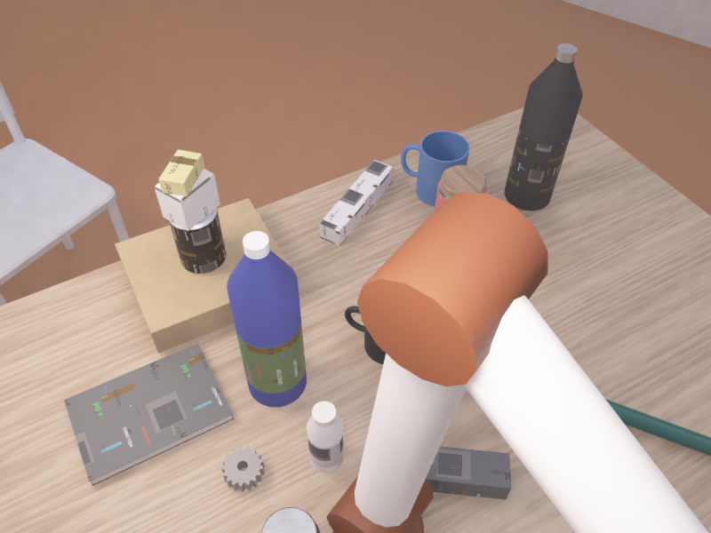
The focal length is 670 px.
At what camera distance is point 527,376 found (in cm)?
39.8

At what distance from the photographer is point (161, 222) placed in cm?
239.9

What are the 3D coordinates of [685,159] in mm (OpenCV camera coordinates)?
(1306, -424, 2647)

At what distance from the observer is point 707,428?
3.158 feet

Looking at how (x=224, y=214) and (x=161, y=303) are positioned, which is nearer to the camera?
(x=161, y=303)

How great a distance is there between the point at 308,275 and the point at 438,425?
0.64 metres

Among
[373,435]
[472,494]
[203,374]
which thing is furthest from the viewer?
[203,374]

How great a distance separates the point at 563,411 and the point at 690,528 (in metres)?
0.10

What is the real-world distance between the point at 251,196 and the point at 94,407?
1.60m

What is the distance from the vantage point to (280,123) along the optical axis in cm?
277.7

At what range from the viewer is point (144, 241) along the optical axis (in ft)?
3.68

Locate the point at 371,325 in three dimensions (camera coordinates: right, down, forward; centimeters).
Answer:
(1.0, 3.8, 43.6)

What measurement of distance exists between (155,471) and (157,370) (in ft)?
0.50

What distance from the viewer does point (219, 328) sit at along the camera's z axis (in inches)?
42.13

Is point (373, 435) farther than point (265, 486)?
No

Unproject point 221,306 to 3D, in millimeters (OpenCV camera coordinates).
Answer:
(-207, 61, 1034)

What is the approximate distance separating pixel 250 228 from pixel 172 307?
0.20 metres

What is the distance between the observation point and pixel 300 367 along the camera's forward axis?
945 millimetres

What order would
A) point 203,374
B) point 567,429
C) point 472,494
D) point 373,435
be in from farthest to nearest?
point 203,374
point 472,494
point 373,435
point 567,429

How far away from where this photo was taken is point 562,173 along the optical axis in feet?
4.33

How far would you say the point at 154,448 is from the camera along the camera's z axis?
920mm

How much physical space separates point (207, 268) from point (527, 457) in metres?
0.74

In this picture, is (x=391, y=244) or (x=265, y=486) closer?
(x=265, y=486)
